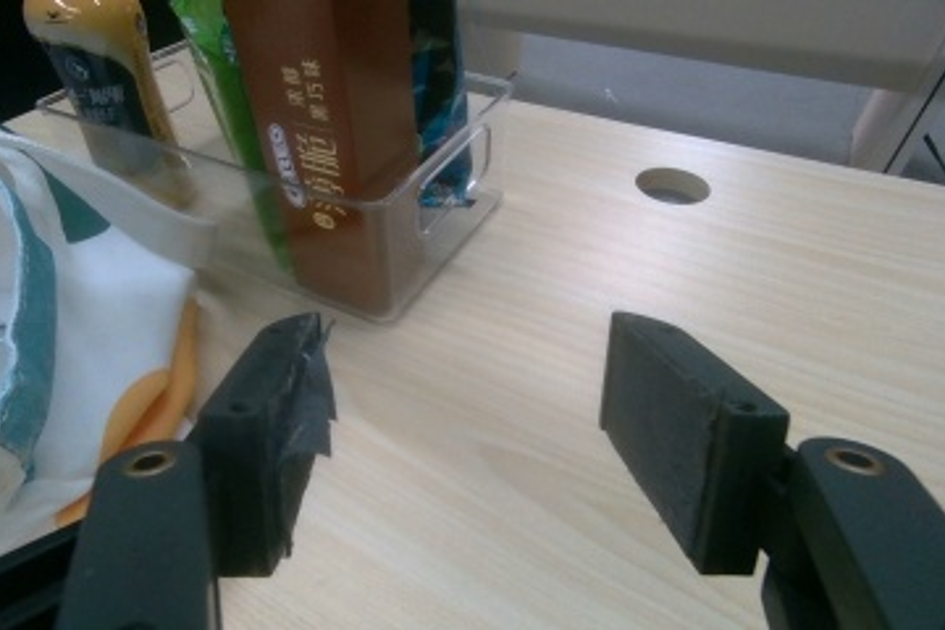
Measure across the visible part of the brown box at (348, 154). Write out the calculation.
Actual size ≈ 6.9 cm
Edge pixels: (265, 160), (414, 150)
Apparent size = √((414 − 265)² + (160 − 150)²) = 149 px
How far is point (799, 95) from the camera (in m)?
1.950
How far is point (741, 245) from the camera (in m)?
0.350
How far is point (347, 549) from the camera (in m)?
0.220
